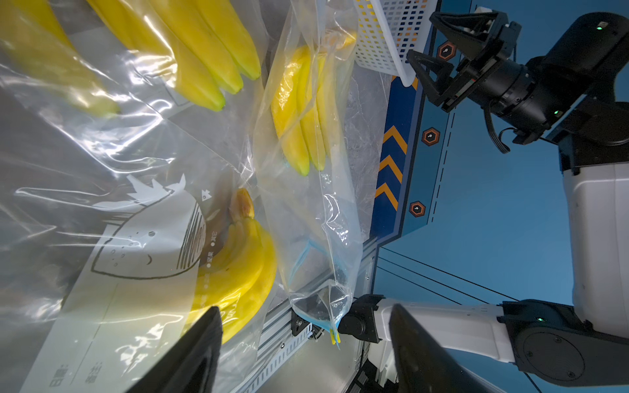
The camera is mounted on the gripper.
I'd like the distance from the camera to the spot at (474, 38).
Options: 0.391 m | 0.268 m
0.268 m
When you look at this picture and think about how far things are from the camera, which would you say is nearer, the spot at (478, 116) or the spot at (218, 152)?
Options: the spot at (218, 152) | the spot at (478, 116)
the spot at (218, 152)
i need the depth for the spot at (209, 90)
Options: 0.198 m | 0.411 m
0.198 m
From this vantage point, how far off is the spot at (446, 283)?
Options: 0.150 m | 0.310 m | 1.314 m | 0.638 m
0.638 m
